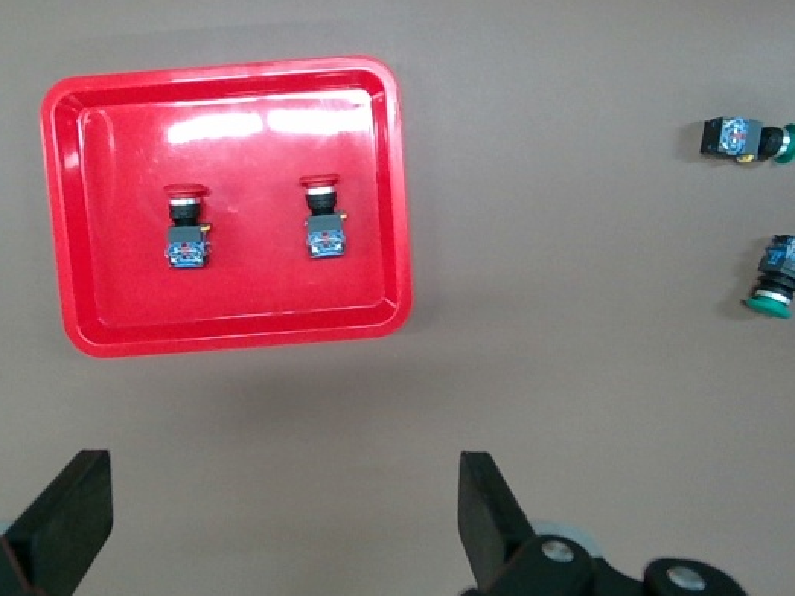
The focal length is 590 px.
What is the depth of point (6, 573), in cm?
9.8
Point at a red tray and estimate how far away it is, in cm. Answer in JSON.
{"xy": [236, 128], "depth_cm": 57.0}
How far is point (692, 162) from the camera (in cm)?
58.2
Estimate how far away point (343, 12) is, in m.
0.563
